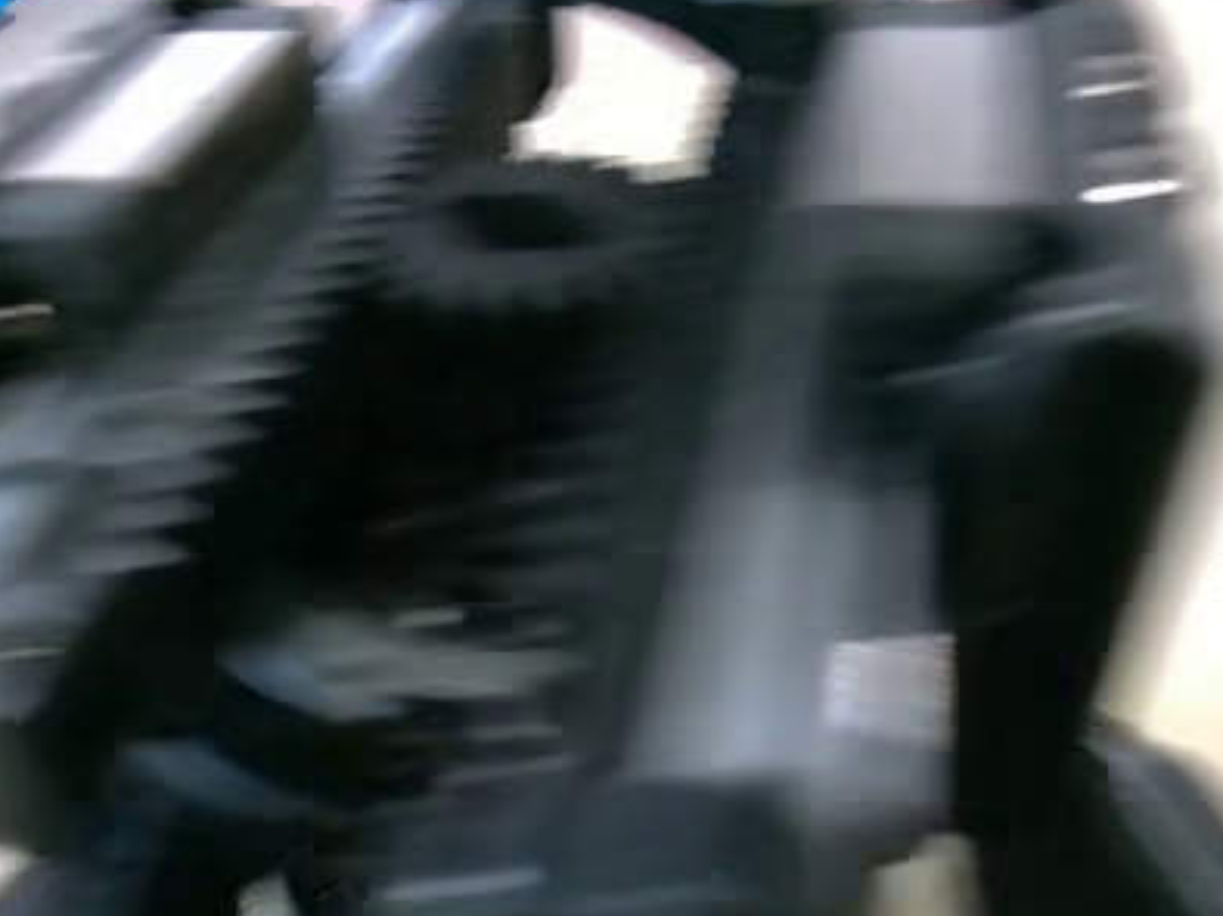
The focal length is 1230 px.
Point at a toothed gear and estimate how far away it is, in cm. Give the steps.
Location: (507, 240)
Edge pixels: (392, 239), (650, 239)
Apparent span = 650 - 392 = 258 px
Actual span: about 1.5 cm
Depth = focal length * actual span / apparent span = 1230 * 1.5 / 258 = 7.2 cm
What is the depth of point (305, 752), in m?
0.065
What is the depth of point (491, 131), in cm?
7.9
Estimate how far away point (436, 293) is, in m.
0.069
